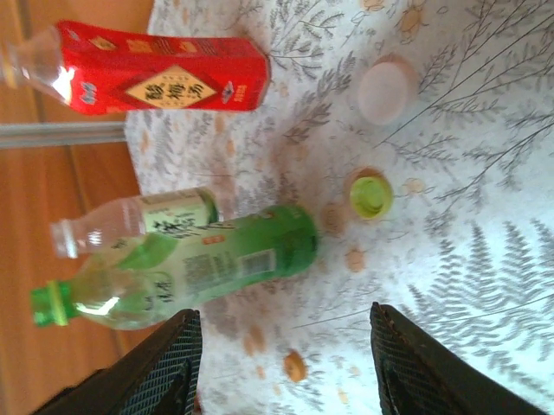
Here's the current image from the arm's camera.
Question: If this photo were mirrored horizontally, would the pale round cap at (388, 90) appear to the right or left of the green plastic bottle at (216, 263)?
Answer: left

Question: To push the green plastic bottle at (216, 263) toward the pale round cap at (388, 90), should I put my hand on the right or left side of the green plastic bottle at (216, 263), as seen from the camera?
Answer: left

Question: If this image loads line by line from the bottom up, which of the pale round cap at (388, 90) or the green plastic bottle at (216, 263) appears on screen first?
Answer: the green plastic bottle

